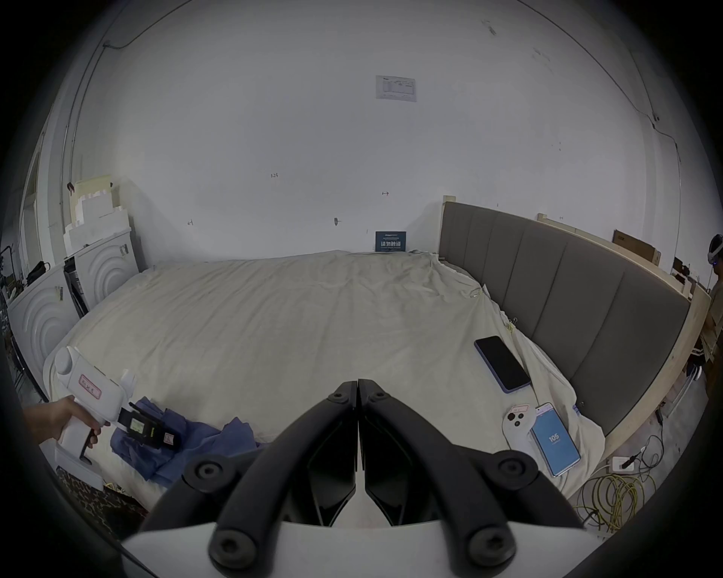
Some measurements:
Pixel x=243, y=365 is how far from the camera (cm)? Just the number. 42.1
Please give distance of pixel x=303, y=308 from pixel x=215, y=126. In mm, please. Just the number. 1247
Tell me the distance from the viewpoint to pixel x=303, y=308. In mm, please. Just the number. 642
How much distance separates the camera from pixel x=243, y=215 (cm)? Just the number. 108.6
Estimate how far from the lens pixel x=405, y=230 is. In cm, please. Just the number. 118.6
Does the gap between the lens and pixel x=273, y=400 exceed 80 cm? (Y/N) N
